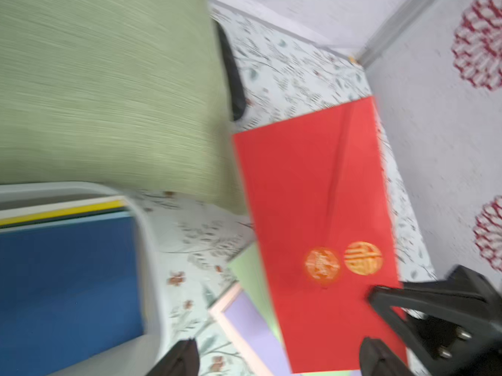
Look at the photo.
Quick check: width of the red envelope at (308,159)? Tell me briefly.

Close to 9.7 cm.

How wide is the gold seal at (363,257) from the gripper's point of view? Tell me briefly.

Somewhere near 2.6 cm.

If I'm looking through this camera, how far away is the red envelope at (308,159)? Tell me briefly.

Maybe 17.7 cm.

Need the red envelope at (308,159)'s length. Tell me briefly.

Looks like 18.9 cm.

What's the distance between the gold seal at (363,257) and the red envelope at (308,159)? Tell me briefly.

Estimated: 7.6 cm.

